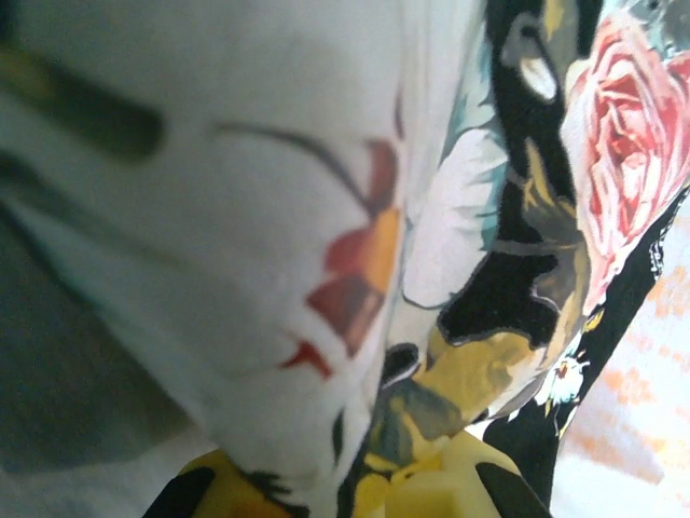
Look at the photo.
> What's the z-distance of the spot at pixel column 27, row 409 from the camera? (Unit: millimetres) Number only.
62
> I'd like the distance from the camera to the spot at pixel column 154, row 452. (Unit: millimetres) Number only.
81
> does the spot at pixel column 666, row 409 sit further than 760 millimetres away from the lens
No
